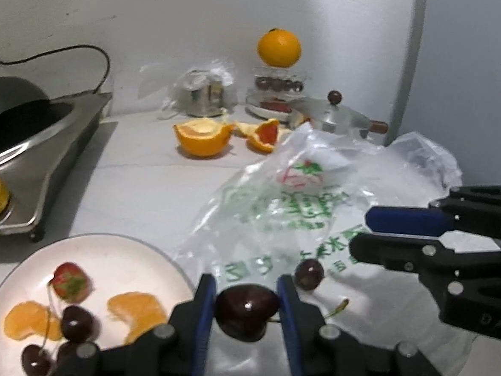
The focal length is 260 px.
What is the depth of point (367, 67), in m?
0.68
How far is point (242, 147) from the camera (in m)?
0.44
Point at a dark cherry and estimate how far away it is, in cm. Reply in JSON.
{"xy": [246, 312], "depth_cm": 10.3}
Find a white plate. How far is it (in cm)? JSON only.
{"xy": [144, 253], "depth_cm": 19.6}
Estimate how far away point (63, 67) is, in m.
0.42
